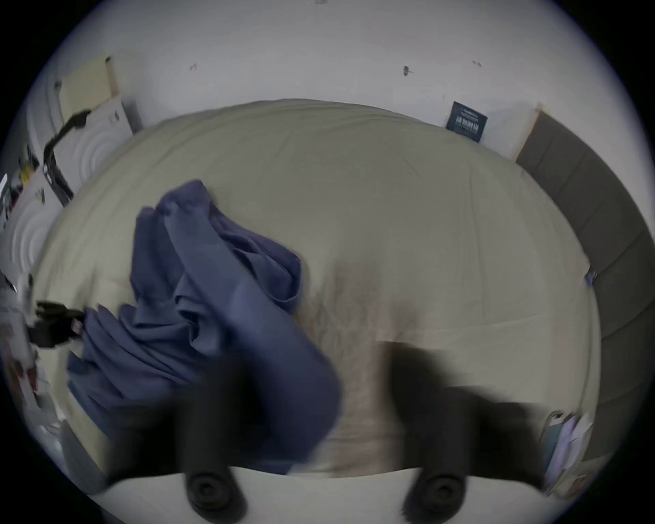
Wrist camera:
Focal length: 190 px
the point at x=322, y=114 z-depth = 45 centimetres
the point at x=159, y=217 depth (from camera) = 18 centimetres
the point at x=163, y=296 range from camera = 15 centimetres
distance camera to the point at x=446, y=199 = 26 centimetres
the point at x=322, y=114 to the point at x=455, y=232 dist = 48 centimetres
